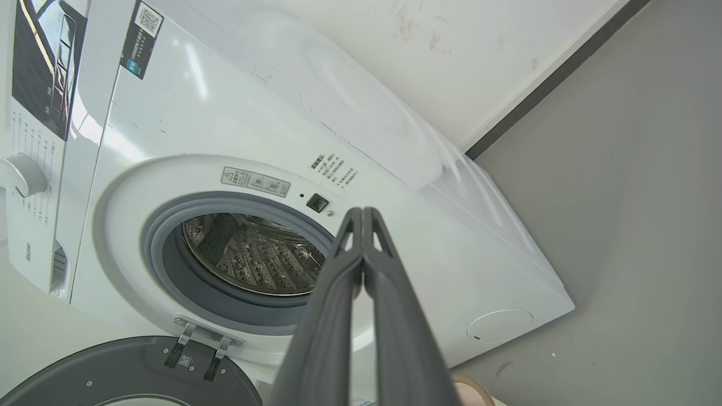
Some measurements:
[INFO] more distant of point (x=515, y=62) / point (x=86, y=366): Point (x=515, y=62).
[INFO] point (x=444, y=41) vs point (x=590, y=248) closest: Point (x=590, y=248).
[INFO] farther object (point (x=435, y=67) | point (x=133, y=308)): Point (x=435, y=67).
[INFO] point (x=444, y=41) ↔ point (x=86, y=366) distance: 1.029 m.
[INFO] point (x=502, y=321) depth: 0.472 m.
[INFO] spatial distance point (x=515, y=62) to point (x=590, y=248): 0.540 m.
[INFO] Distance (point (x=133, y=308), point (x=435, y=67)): 0.899 m.
